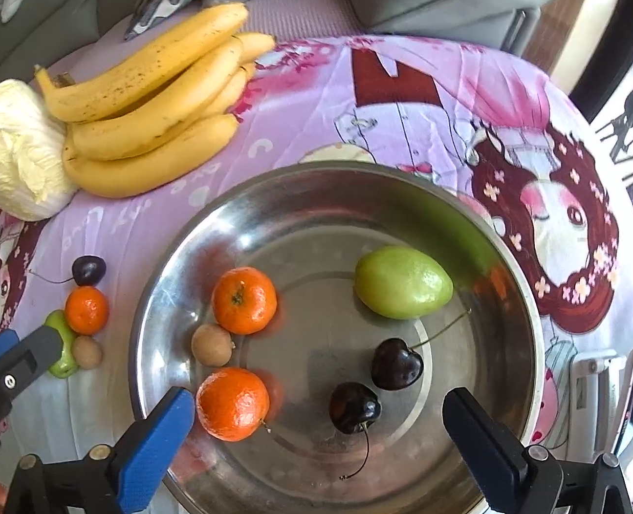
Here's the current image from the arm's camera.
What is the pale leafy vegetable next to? The bunch of bananas.
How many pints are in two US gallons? There are 16 US pints in two US gallons.
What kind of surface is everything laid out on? It is a table covered with a pink and purple cloth printed with cartoon characters.
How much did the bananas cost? Can't tell from the photo.
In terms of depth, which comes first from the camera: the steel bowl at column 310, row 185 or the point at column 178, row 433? point at column 178, row 433
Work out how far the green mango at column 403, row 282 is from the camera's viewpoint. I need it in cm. 14.5
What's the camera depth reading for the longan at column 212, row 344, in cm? 15.5
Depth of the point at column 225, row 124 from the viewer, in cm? 22.7
